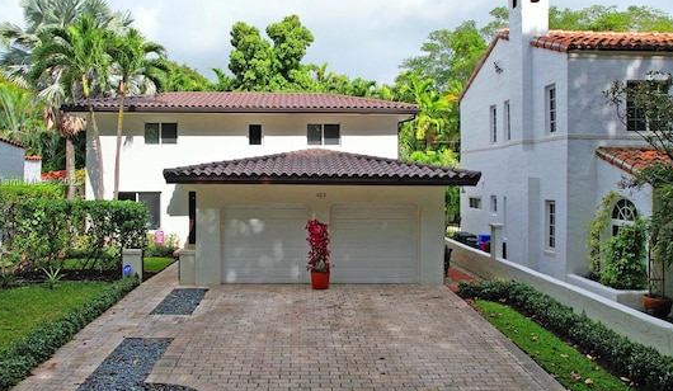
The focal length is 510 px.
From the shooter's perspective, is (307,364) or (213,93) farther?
(213,93)

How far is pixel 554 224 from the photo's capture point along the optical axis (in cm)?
1509

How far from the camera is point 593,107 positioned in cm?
1380

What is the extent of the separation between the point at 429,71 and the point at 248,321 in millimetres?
43157

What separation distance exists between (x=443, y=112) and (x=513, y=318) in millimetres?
29369

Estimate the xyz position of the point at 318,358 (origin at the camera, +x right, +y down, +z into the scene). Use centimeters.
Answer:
(-28, 245, 778)

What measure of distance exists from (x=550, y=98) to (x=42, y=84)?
19.8m

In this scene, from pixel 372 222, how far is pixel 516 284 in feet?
12.4

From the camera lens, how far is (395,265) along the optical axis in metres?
13.5

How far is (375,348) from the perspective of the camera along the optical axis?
8296 millimetres

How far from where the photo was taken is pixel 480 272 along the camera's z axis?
51.1ft

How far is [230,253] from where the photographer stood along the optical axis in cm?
1323

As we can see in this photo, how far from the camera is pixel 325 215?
13.3m

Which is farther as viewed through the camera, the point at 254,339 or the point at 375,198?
the point at 375,198

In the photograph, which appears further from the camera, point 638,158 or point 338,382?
point 638,158

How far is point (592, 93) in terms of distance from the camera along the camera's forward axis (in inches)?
542

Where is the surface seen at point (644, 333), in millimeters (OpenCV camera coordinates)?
(4804, 2148, 8162)

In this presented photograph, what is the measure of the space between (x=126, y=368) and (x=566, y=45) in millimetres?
12666

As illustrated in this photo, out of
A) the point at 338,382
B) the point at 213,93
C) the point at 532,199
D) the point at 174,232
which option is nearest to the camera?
the point at 338,382

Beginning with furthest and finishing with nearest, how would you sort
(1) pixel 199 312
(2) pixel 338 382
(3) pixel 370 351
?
(1) pixel 199 312
(3) pixel 370 351
(2) pixel 338 382

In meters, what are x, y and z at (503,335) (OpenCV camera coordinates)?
(2.93, 2.46, 9.13)

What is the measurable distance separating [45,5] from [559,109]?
79.8ft

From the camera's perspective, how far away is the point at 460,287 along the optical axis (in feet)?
40.9
